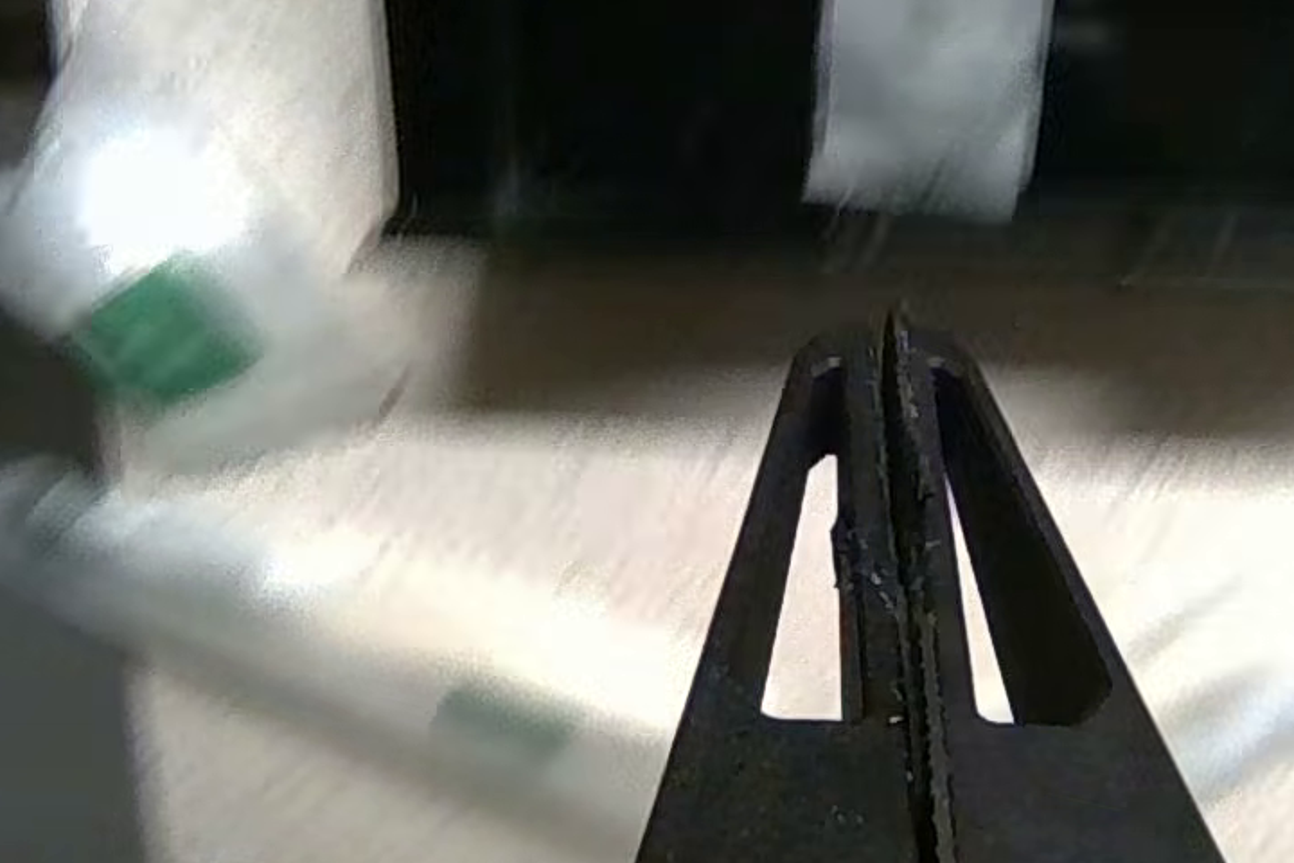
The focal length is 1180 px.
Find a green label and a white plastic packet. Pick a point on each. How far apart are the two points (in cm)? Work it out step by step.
Green label: at (162, 342), depth ≈ 23.5 cm
White plastic packet: at (130, 243), depth ≈ 22.9 cm
Gap in the image plane ≈ 1.9 cm
Depth gap = 23.5 - 22.9 = 0.6 cm
Straight-line distance = sqrt(gap in the image plane^2 + depth gap^2) = sqrt(1.9^2 + 0.6^2) = 2.0 cm
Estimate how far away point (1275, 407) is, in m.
0.227
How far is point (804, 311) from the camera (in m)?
0.243
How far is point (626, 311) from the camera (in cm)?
25.0
